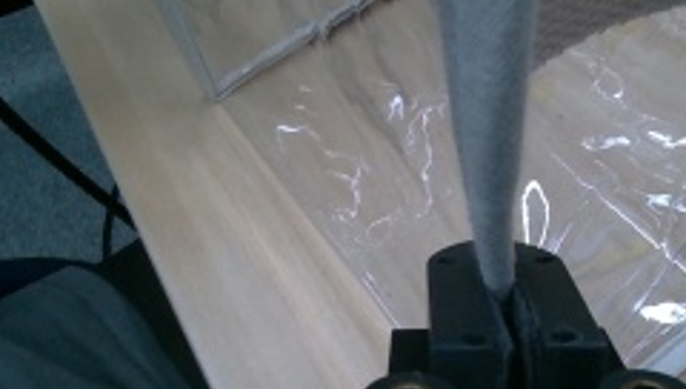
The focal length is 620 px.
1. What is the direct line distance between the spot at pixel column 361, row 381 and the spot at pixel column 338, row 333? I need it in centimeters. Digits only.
2.2
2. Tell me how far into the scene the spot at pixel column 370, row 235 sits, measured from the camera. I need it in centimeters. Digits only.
25.3
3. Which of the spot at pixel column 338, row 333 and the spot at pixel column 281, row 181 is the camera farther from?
spot at pixel column 281, row 181
